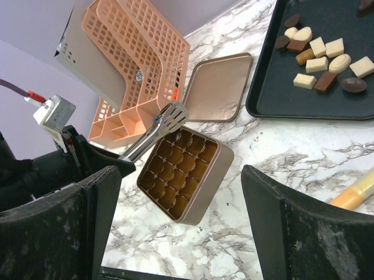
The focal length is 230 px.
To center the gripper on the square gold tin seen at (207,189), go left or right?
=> Right
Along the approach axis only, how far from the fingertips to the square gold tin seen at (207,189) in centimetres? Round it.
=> Around 14 centimetres
